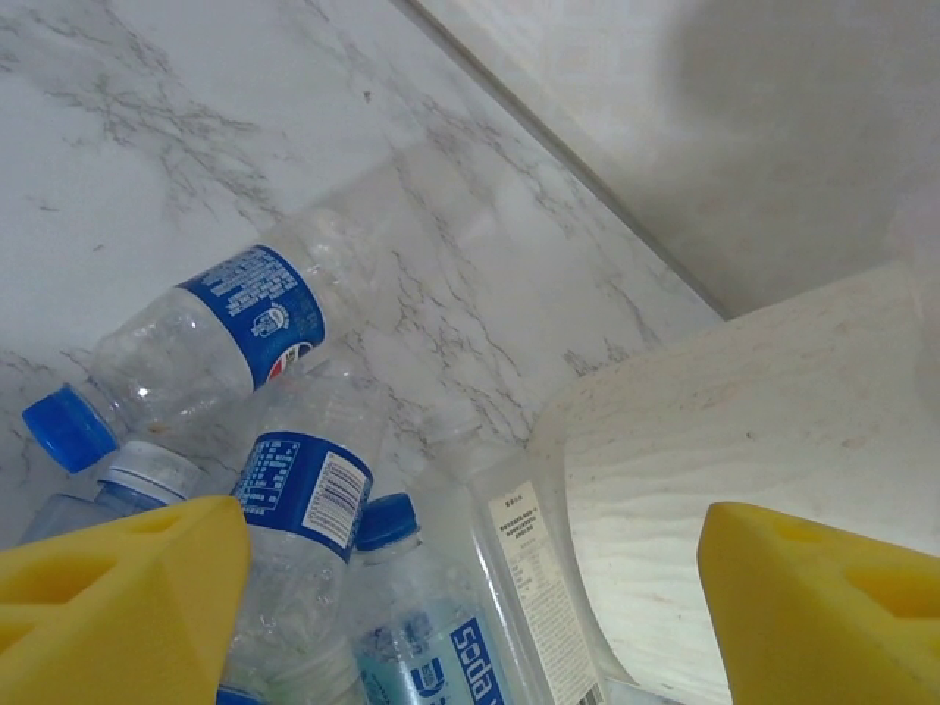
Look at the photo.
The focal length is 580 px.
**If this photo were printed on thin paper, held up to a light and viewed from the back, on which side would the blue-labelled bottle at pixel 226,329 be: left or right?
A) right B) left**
A

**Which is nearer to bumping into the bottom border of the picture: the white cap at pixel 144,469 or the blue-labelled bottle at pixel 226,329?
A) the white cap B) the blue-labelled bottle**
A

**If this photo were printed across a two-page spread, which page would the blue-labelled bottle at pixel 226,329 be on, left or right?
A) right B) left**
B

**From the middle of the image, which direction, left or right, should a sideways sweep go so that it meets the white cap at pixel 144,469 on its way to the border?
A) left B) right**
A

